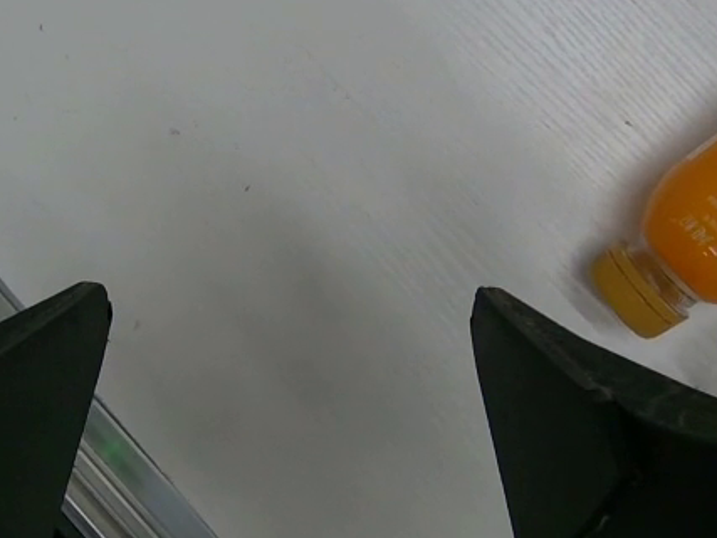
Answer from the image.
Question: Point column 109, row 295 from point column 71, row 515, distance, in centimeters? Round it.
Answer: 13 centimeters

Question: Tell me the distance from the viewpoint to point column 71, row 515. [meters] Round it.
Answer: 0.37 meters

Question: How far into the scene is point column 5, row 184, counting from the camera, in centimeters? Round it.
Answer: 35 centimeters

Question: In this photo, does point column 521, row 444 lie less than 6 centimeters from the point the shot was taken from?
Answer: Nope

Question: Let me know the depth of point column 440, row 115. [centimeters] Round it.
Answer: 31 centimeters

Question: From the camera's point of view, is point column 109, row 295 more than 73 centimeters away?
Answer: Nope

